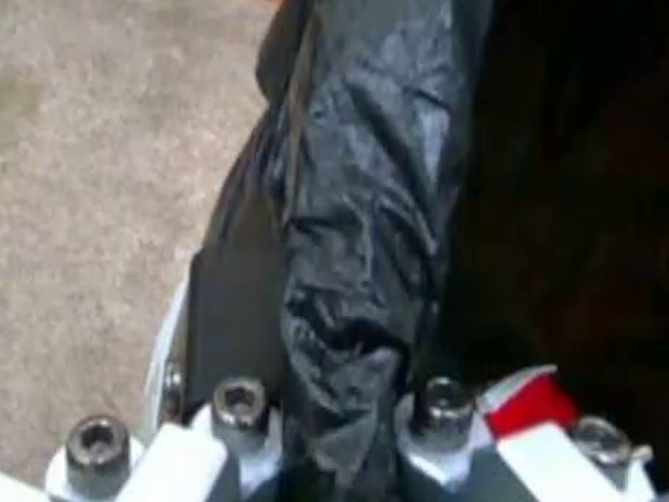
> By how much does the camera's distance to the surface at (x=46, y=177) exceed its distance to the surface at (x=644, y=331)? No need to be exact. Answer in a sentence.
Behind the surface at (x=644, y=331), at a greater camera distance, sits the surface at (x=46, y=177), by 301 millimeters.
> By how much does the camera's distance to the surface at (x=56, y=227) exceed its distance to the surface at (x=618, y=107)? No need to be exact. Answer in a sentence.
Behind the surface at (x=618, y=107), at a greater camera distance, sits the surface at (x=56, y=227), by 302 millimeters.
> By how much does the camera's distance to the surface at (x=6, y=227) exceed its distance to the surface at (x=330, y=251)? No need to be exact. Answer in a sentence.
Behind the surface at (x=330, y=251), at a greater camera distance, sits the surface at (x=6, y=227), by 407 millimeters.
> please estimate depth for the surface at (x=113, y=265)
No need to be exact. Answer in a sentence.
The photo places the surface at (x=113, y=265) at a depth of 523 millimeters.
